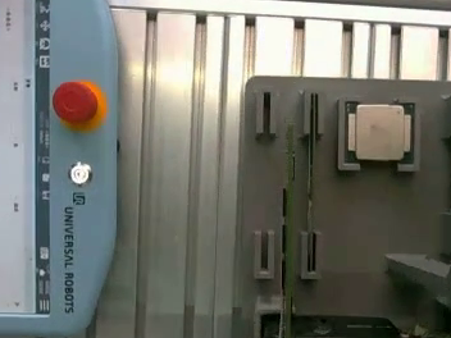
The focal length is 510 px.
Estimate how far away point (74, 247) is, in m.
0.374
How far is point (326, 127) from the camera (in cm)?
40.3
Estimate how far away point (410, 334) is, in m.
0.368
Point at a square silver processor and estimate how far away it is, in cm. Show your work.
Position in the image: (383, 135)
Edges: (352, 132), (410, 132)
Apparent size = 410 - 352 = 58 px
Actual size ~ 4.6 cm
Distance from the camera = focal length * actual size / apparent size = 510 * 4.6 / 58 = 40.4 cm
